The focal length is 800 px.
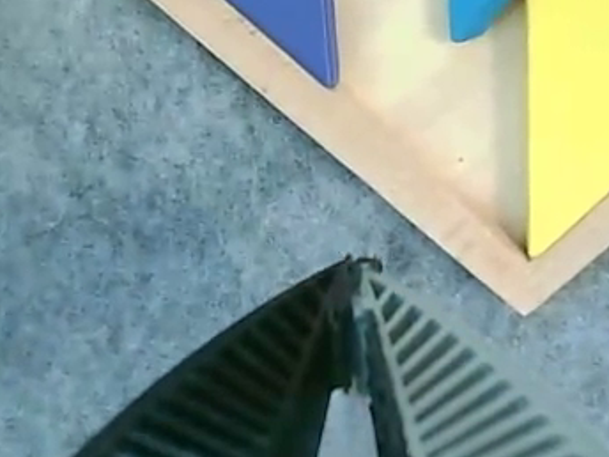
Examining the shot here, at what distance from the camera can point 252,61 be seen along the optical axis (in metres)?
0.155

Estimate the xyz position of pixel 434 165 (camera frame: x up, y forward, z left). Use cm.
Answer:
(1.3, 16.3, -2.7)

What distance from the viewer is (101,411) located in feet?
0.684

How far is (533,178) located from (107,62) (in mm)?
91

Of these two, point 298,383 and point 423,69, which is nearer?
point 298,383

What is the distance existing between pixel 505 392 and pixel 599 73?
7.3 centimetres

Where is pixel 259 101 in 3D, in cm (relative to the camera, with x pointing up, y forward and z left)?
(2.6, 16.7, 0.9)

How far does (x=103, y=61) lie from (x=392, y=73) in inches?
2.40

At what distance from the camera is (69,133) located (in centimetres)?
17.8

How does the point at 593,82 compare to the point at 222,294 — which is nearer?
the point at 593,82

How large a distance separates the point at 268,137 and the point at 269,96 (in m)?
0.014

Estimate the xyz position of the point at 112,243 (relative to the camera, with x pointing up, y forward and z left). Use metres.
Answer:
(-0.003, 0.188, 0.043)

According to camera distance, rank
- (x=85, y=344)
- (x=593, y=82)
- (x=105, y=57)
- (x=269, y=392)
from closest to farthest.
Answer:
1. (x=269, y=392)
2. (x=593, y=82)
3. (x=105, y=57)
4. (x=85, y=344)

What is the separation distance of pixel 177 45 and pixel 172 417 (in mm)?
91

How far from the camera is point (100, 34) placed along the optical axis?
16.8cm

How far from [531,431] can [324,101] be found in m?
0.084

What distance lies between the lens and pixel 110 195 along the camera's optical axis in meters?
0.183

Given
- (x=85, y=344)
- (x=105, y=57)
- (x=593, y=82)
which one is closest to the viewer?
(x=593, y=82)

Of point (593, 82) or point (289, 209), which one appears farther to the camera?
point (289, 209)

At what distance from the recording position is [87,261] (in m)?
0.191

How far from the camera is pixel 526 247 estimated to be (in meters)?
0.161

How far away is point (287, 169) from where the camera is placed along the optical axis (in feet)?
0.564

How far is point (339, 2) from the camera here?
15.3cm
